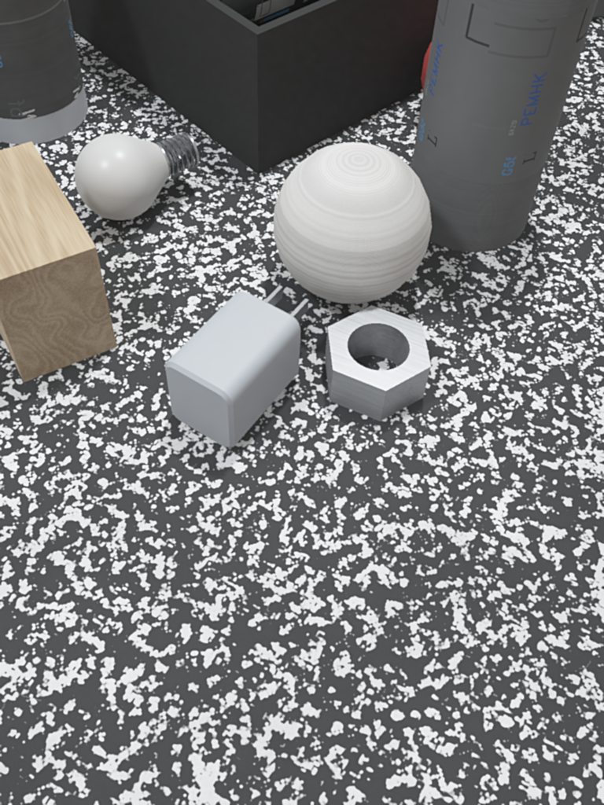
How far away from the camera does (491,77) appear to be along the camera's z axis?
331 mm

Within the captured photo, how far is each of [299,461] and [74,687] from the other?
0.373 feet

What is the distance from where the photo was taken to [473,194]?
0.38 meters

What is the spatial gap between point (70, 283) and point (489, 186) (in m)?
0.18

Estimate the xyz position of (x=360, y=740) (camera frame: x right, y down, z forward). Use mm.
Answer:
(18, 106, 267)

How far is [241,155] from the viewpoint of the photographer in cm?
43.3

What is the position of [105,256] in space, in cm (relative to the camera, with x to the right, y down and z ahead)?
(-9.0, -6.7, 39.2)

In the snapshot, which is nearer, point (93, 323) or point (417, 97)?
point (93, 323)

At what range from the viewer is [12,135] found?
0.43m

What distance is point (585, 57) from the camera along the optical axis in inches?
19.96

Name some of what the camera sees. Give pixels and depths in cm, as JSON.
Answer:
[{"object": "bulb", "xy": [129, 171], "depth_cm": 37.9}, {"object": "nut", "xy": [384, 343], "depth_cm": 35.4}]

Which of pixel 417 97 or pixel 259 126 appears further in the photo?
pixel 417 97

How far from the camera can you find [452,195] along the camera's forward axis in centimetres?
38.0

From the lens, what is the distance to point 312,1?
502mm

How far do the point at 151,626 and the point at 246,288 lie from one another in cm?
16.1

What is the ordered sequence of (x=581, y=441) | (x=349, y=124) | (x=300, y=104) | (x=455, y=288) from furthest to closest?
(x=349, y=124) > (x=300, y=104) > (x=455, y=288) > (x=581, y=441)

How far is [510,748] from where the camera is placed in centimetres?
26.7

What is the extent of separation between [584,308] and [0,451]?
0.26 meters
